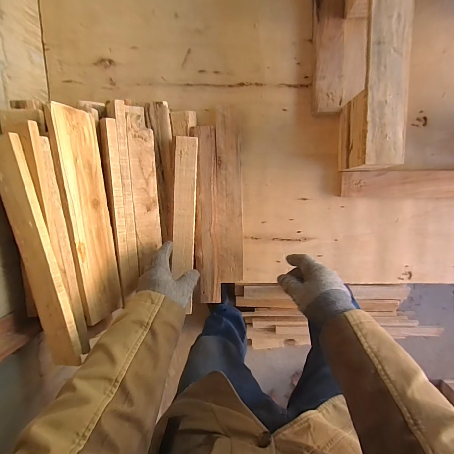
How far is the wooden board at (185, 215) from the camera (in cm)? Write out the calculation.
Opposite edges: (186, 136), (182, 274)
Physical span ≈ 27.5 cm
Span in the image = √((186 - 182)² + (274 - 136)²) = 138 px
Focal length ≈ 280 px
Depth = focal length × physical span / span in the image = 280 × 27.5 / 138 = 55.8 cm
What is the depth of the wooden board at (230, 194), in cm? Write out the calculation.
Opposite edges: (228, 107), (227, 282)
Physical span ≈ 35.7 cm
Span in the image = √((228 - 227)² + (282 - 107)²) = 175 px
Depth = focal length × physical span / span in the image = 280 × 35.7 / 175 = 57.1 cm
